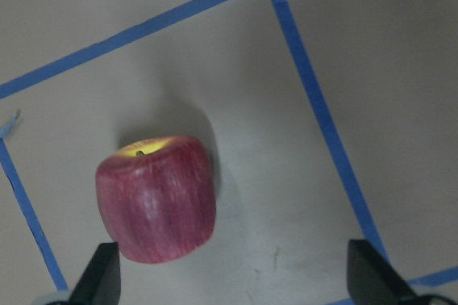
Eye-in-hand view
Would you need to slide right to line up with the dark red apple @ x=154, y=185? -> no
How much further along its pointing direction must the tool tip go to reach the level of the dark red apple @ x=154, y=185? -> 5.4 centimetres
